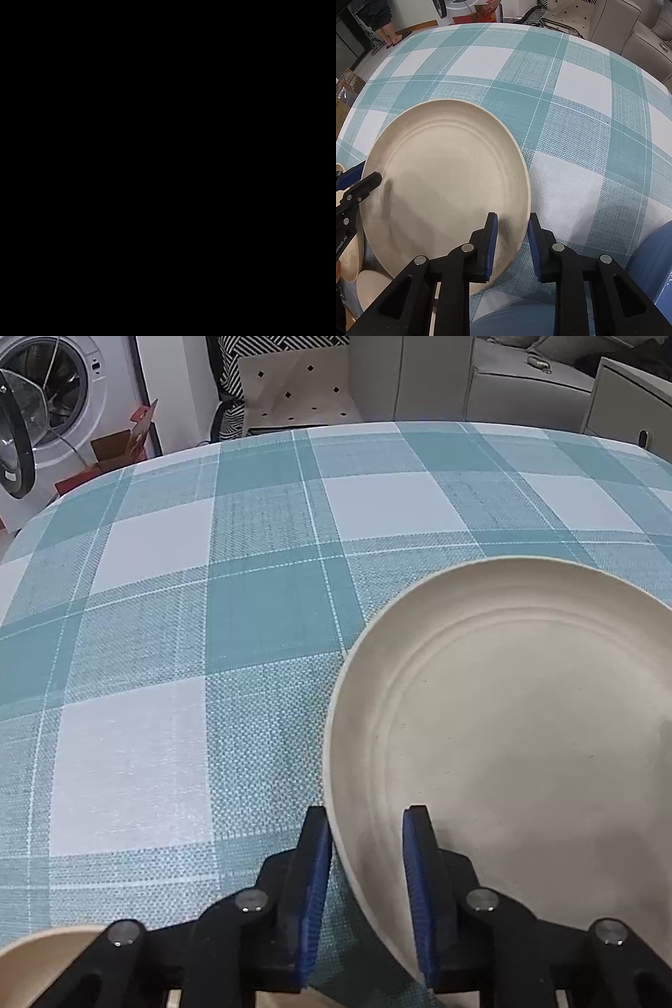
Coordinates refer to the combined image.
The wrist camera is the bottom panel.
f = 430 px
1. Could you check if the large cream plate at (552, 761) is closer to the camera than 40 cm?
Yes.
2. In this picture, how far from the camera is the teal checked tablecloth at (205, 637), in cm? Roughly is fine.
About 19 cm.
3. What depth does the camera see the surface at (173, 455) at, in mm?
About 319 mm.
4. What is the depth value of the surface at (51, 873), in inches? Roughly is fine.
About 5 in.
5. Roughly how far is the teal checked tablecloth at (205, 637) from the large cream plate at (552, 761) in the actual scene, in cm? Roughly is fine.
About 16 cm.
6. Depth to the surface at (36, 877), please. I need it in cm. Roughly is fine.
About 13 cm.
